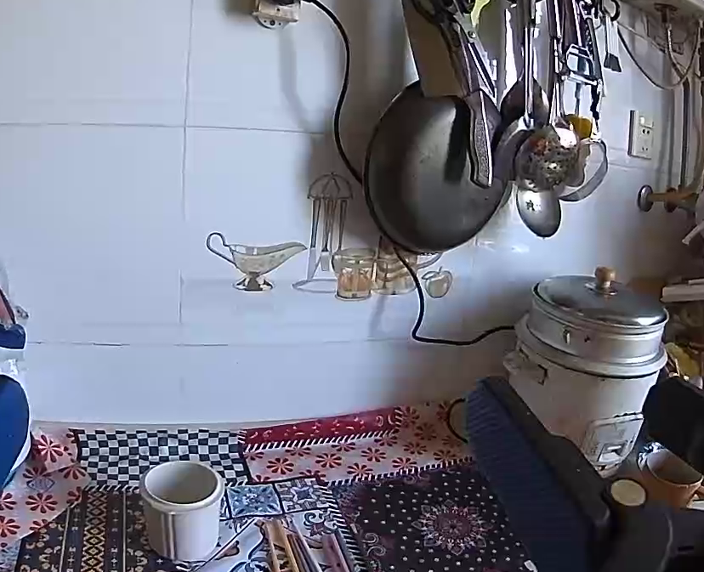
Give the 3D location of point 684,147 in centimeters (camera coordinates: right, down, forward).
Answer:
(72.4, -26.1, 92.3)

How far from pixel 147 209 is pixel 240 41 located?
246 mm

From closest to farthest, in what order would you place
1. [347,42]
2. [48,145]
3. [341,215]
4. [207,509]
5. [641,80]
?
[207,509] < [48,145] < [347,42] < [341,215] < [641,80]

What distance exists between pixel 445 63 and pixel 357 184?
0.203 meters

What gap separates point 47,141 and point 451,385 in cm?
71.7

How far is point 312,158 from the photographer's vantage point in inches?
26.46

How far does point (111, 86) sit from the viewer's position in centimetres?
55.3

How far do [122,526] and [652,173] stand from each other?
3.583 feet

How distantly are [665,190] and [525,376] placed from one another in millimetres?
567

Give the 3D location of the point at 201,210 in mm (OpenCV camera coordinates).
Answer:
(-191, -96, 640)

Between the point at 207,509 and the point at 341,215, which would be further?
the point at 341,215

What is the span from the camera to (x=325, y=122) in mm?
664

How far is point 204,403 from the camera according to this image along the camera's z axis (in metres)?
0.721

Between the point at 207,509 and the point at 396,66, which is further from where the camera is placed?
the point at 396,66

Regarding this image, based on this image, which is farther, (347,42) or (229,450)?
(229,450)

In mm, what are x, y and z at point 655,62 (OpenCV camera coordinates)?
(638, -415, 859)

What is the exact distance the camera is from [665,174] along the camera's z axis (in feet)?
3.101

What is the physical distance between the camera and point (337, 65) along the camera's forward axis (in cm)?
64.7

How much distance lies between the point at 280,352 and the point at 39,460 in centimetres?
37.1

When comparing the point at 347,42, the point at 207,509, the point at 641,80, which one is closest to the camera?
the point at 207,509

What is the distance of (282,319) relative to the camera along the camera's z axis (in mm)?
725

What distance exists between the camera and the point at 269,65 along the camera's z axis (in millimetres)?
616

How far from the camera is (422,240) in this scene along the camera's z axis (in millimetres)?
694
